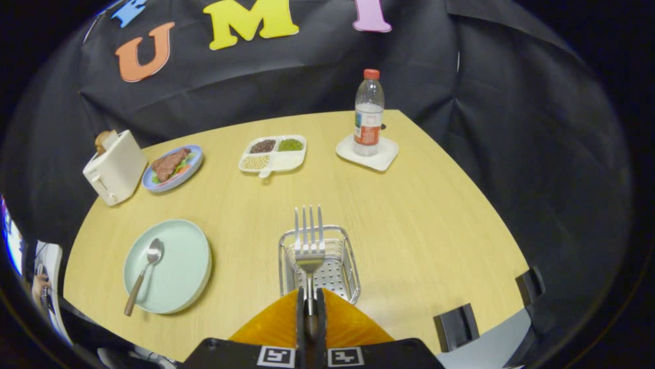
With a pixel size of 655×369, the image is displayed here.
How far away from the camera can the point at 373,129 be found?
1.453 feet

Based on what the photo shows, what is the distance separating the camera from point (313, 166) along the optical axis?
481 mm

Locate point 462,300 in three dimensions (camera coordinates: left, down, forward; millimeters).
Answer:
(-195, 181, 209)

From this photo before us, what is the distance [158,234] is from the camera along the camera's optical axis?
0.311 metres

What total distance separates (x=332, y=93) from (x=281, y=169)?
0.563 meters

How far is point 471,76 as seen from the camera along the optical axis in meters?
0.604

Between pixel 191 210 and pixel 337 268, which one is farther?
pixel 191 210

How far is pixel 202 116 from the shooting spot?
761mm

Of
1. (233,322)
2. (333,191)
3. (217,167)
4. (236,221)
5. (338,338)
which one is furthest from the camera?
(217,167)

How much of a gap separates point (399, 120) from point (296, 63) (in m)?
0.476

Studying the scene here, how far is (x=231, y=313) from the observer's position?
220 mm

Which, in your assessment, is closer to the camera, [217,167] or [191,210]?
[191,210]

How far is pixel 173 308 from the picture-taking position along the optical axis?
7.49 inches

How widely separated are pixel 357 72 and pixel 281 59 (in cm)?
31.3

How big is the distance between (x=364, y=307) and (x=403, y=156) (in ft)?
1.320

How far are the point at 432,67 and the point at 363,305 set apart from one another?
98.2cm

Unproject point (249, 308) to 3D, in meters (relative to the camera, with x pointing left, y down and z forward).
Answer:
(0.106, 0.194, 0.229)

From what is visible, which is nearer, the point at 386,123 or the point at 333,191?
the point at 333,191

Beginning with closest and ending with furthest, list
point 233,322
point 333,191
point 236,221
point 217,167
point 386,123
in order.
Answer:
point 233,322 < point 236,221 < point 333,191 < point 217,167 < point 386,123

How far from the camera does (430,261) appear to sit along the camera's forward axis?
0.893ft

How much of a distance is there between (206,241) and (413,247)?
0.329 m

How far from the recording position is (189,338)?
0.561 feet

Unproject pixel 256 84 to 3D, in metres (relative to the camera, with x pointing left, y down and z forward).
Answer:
(0.278, -0.471, 0.739)
